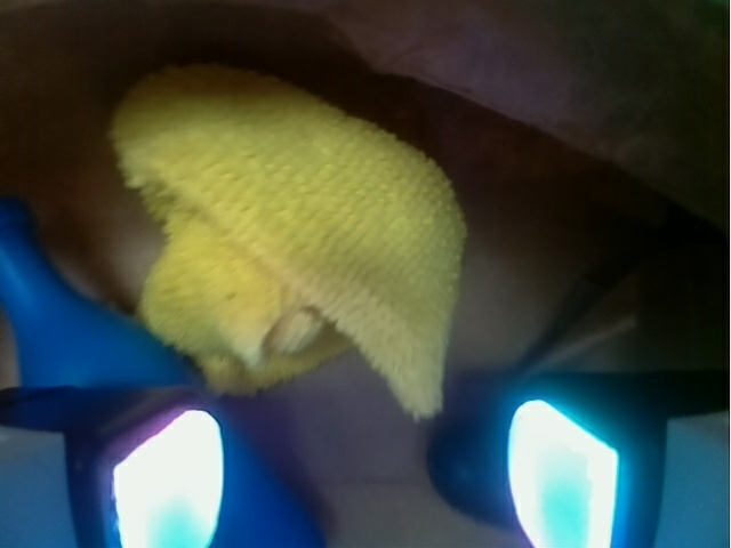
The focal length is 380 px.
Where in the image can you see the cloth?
(297,217)

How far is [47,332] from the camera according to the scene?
0.220 ft

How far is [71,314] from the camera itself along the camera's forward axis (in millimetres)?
69

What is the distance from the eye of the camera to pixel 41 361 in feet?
0.218
